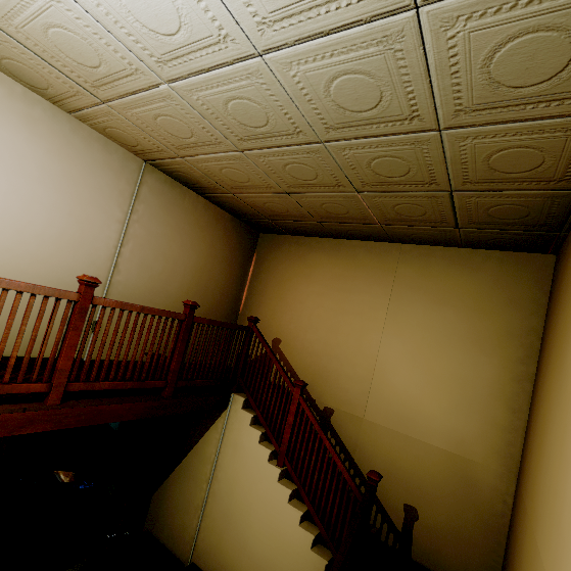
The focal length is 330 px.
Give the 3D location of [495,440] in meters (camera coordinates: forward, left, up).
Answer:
(4.10, -2.65, -1.96)

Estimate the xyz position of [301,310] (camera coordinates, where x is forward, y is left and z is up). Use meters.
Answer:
(5.94, -0.30, -0.45)

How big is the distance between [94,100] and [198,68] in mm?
1519

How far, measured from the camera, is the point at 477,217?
3.73m

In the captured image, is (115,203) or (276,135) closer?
(276,135)

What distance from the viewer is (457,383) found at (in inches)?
175

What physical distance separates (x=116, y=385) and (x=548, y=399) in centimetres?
401

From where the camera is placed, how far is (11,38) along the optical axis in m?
2.67

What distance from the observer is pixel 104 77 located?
2.87 m

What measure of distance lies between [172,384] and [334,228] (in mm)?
3384

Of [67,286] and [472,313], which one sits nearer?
[67,286]

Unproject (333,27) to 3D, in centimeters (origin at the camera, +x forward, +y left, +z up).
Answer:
(188, -27, 147)

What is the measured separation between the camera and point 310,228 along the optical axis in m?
5.69

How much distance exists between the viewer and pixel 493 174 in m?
2.87

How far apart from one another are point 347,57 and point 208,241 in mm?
4104

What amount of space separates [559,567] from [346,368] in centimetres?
352

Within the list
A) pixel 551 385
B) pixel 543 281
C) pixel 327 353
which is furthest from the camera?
pixel 327 353

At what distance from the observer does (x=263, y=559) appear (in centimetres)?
375

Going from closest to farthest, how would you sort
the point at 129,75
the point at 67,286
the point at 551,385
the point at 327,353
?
the point at 129,75
the point at 551,385
the point at 67,286
the point at 327,353

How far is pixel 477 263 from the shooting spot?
4.66 metres

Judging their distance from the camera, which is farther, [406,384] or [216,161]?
[406,384]

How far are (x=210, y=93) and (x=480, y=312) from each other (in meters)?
4.23

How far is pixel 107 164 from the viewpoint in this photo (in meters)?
4.15
